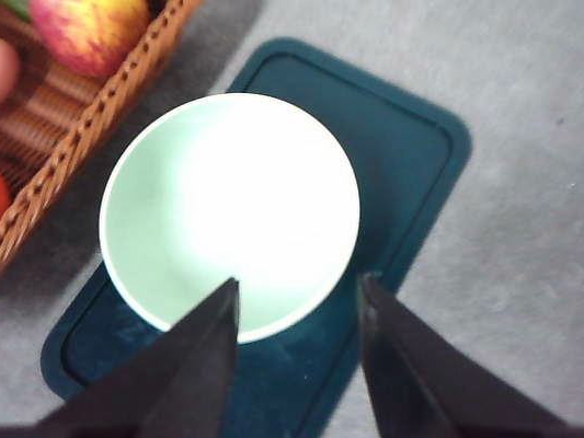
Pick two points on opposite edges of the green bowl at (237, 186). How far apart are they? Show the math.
True size ≈ 13.2 cm
Edges: (104, 195), (356, 235)
Size in pixels = √((356 − 104)² + (235 − 195)²) = 255 px
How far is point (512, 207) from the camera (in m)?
0.312
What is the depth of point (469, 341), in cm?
28.6
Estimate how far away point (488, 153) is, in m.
0.325
